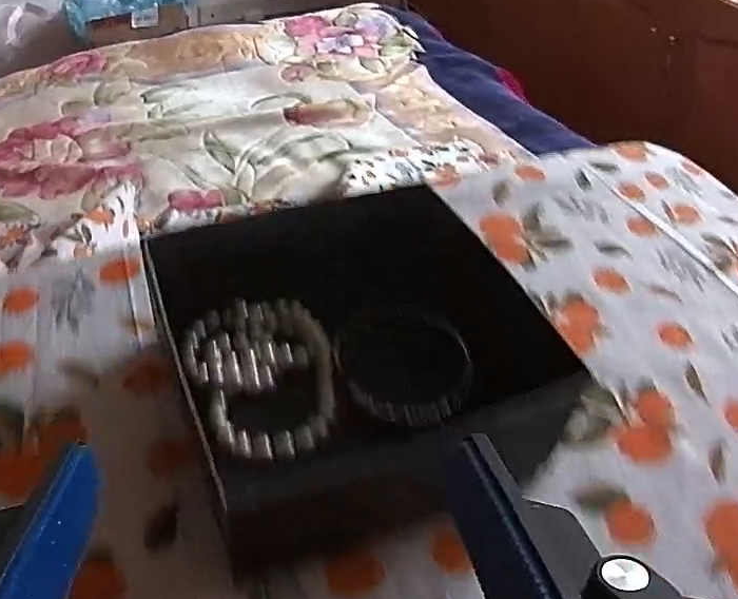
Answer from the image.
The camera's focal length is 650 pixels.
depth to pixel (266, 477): 22.8 cm
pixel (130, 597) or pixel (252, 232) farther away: pixel (252, 232)
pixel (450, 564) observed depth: 21.4 cm
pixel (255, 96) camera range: 110.2 cm
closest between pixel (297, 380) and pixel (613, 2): pixel (297, 380)
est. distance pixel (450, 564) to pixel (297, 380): 9.6 cm
